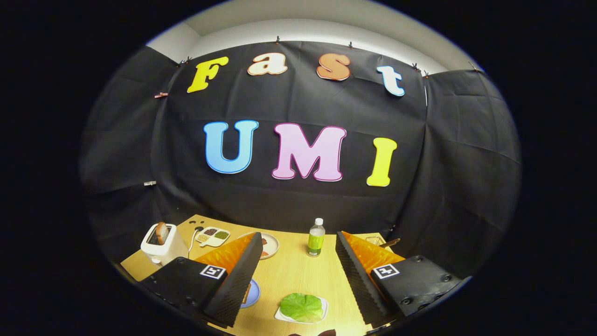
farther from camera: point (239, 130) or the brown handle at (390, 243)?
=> Point (239, 130), it's more distant.
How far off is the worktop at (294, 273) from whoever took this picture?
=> 46.0 cm, roughly.
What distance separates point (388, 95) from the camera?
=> Point (388, 95) sits about 72.1 cm away.
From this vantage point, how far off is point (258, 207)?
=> Looks like 81.5 cm.
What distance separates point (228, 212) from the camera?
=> 83.2 cm.
